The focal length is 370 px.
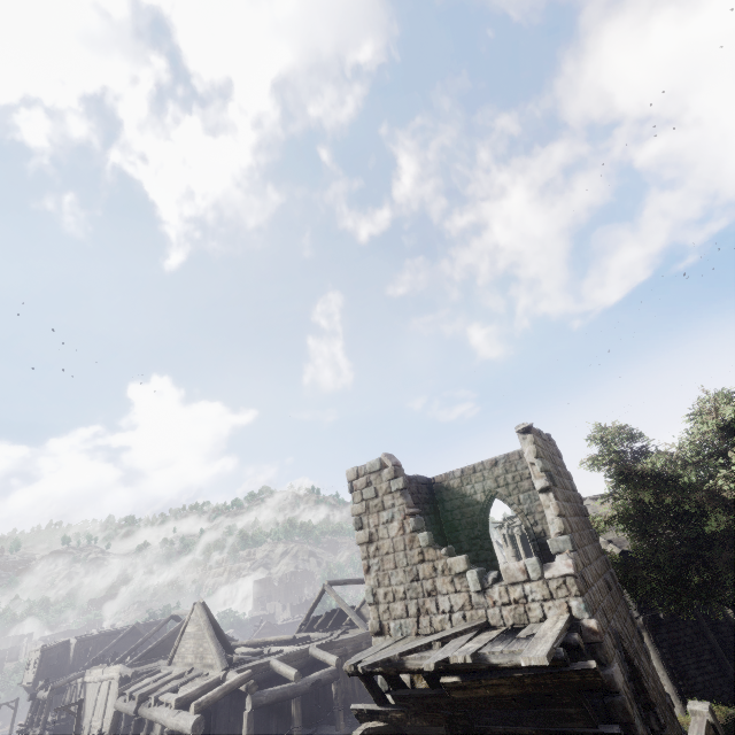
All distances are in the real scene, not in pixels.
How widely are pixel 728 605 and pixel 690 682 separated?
697 cm

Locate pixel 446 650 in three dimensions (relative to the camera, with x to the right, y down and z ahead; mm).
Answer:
(1670, 6009, 7801)

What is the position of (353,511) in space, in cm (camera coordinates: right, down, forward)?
(-48, 485, 1238)

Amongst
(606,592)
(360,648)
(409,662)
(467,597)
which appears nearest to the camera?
(409,662)

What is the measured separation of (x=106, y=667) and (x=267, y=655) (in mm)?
18338

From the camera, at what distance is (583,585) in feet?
28.4

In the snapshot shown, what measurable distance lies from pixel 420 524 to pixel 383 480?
180 centimetres

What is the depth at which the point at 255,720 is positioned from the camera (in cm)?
1711

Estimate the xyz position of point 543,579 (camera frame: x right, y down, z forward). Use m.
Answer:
(4.17, 5.01, 8.69)

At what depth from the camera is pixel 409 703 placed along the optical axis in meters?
8.34

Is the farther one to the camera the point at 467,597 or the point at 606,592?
the point at 606,592

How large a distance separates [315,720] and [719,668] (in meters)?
19.3

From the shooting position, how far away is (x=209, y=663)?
61.6 feet

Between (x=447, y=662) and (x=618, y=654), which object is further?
(x=618, y=654)

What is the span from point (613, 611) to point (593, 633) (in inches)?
120

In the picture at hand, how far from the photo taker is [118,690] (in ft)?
68.6

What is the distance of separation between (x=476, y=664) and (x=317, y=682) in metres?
14.5

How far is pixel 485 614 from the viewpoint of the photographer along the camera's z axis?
30.1 ft

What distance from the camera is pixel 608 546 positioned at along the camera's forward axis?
1967cm

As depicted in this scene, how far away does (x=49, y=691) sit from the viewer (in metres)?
29.8

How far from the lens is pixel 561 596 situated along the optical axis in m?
8.39

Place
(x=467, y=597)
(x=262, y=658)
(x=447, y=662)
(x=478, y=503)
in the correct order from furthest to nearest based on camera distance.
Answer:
(x=262, y=658), (x=478, y=503), (x=467, y=597), (x=447, y=662)
